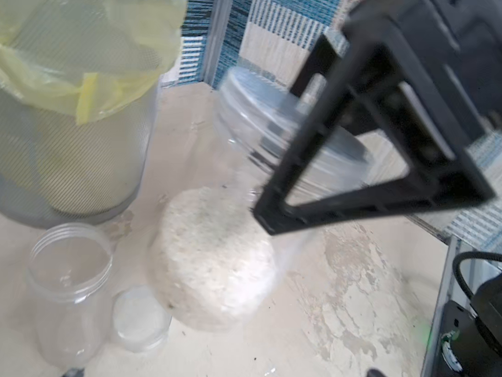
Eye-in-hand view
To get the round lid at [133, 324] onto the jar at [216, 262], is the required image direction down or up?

up

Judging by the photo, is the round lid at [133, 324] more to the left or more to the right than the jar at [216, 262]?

left

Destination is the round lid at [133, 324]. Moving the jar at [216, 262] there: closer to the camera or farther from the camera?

farther

